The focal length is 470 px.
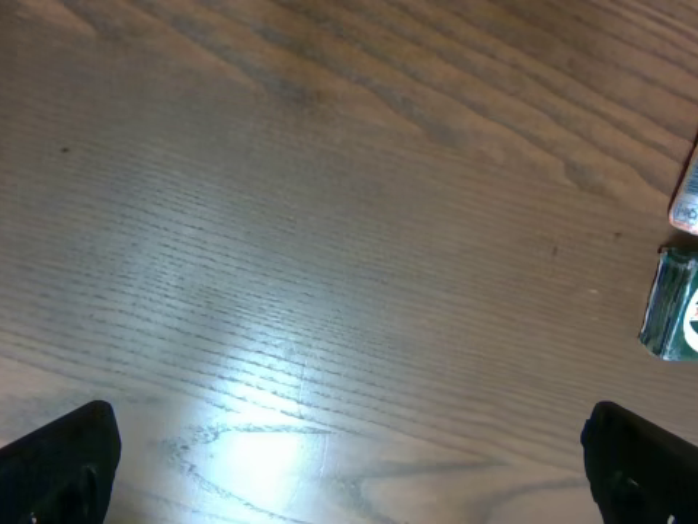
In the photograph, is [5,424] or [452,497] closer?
[5,424]

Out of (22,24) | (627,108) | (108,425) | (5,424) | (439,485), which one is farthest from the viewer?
(439,485)

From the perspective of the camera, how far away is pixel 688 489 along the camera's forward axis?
0.07 meters

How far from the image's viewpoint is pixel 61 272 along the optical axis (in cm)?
24.8

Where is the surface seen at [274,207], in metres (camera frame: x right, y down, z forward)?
(-0.039, -0.029, 0.248)

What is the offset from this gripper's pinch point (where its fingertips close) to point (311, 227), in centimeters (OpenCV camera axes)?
(-1.9, -5.2, 15.8)

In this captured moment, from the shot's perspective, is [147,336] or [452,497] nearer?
[147,336]

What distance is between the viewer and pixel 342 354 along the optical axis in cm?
27.8

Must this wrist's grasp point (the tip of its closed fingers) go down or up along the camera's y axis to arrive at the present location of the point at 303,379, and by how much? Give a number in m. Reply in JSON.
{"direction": "down", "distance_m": 0.035}

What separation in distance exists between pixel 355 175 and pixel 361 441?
0.546 ft

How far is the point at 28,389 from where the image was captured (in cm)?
26.6

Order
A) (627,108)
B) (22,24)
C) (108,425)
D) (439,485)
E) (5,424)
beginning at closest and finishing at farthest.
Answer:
1. (108,425)
2. (22,24)
3. (627,108)
4. (5,424)
5. (439,485)

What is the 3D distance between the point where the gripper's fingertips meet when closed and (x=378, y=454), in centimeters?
22.6

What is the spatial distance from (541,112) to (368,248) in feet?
0.38

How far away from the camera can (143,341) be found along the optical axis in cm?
26.3

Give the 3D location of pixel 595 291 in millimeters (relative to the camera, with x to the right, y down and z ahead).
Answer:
(147, 18, 281)

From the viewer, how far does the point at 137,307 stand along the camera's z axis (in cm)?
25.7

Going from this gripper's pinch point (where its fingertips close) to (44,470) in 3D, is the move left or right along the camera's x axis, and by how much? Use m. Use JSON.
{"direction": "left", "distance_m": 0.047}

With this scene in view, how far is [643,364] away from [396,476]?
175 millimetres

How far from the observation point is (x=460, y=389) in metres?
0.29

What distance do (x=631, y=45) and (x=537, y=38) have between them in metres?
0.05

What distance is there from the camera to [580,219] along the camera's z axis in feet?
0.87

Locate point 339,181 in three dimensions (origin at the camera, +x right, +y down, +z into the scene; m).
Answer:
(-0.005, -0.042, 0.247)

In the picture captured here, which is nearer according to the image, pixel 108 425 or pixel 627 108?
pixel 108 425

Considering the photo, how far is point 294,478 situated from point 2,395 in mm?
178

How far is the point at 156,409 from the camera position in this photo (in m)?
0.28
